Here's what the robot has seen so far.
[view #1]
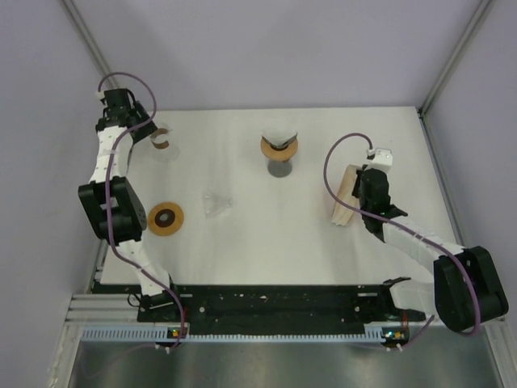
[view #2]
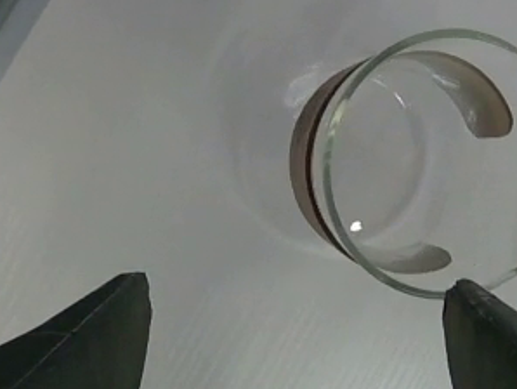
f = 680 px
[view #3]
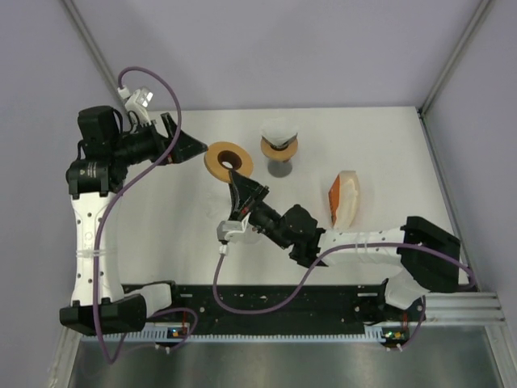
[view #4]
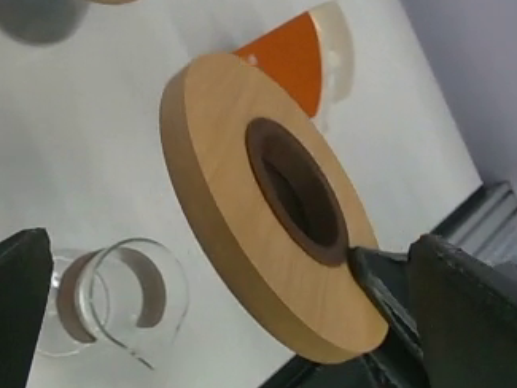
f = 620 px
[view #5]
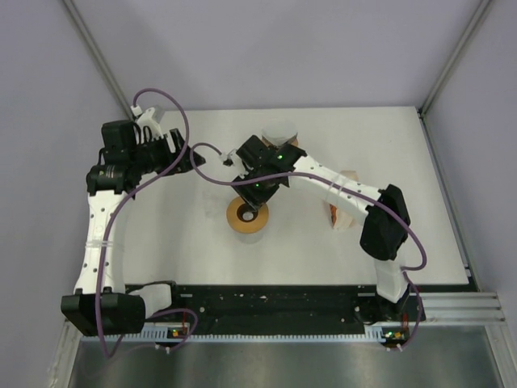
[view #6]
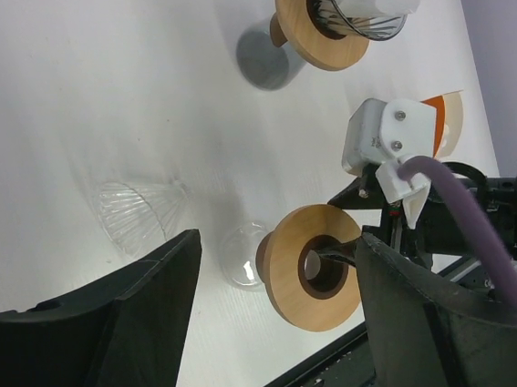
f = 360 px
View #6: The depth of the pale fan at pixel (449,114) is 19 in.
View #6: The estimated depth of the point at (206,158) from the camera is 17 in.
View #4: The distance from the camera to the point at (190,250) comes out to 23 in.
